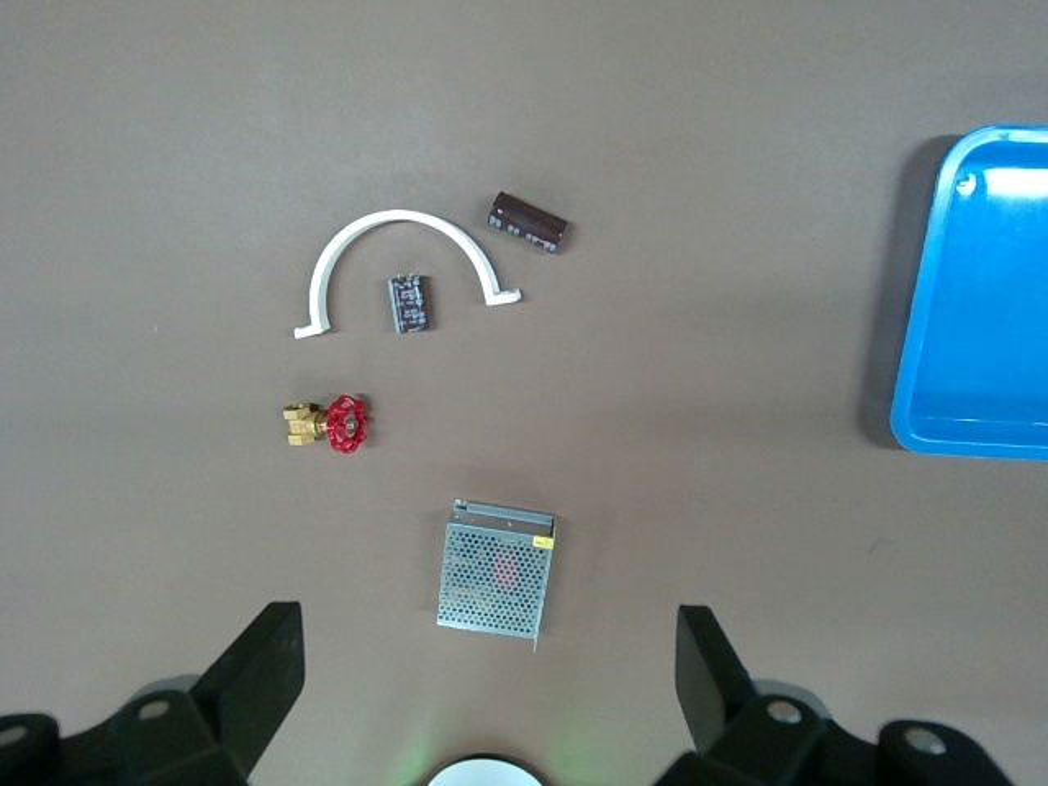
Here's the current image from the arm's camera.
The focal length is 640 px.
What is the true length of the red valve seen at (347, 416), not its size in pixels? Answer: ~2.0 inches
Would the red valve seen at (347, 416) make it through a 2.9 inches-wide passage? Answer: yes
Judging from the image, how far is the red valve seen at (347, 416) from the blue tray seen at (973, 369)? Answer: ~21.7 inches
